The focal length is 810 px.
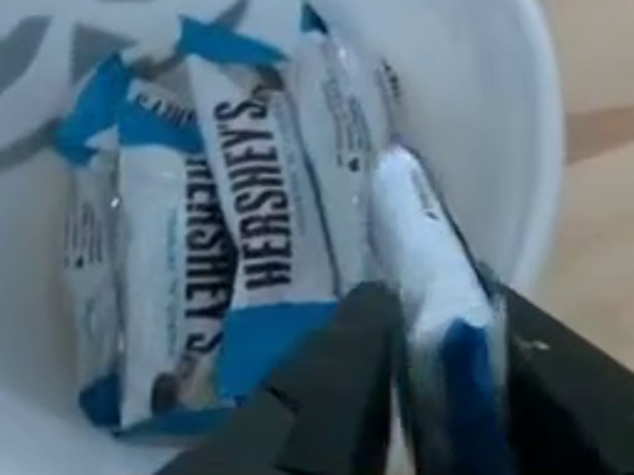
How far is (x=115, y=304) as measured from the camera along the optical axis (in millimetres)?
220

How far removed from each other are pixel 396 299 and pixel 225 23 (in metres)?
0.142

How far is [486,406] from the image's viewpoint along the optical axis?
8.8 centimetres

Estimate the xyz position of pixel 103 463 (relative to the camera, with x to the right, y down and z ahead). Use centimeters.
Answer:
(-5.2, 5.5, 20.5)

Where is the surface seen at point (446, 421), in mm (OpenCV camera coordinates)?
(14, 20, 90)

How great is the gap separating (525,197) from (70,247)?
0.140 metres

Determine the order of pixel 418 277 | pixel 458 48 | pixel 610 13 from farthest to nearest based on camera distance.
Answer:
pixel 610 13 > pixel 458 48 > pixel 418 277

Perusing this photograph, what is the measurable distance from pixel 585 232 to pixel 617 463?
0.648 feet

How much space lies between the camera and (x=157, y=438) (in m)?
0.210

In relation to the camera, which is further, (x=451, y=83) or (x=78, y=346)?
(x=78, y=346)

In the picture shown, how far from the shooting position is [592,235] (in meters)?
0.247

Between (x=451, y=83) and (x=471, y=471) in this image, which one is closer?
(x=471, y=471)

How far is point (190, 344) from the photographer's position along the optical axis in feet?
0.660

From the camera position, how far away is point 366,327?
89 mm

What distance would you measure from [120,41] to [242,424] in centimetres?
17.4

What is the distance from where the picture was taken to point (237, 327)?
0.194m

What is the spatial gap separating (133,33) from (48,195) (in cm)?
5.2

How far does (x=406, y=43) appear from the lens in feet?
0.626

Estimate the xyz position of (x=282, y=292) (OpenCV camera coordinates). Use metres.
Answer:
(-0.008, 0.013, 0.196)

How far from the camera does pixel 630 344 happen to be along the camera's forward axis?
0.240 meters

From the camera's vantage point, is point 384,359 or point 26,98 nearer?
point 384,359

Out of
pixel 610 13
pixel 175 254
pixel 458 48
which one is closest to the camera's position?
pixel 458 48

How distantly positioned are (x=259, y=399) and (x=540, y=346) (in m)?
0.030
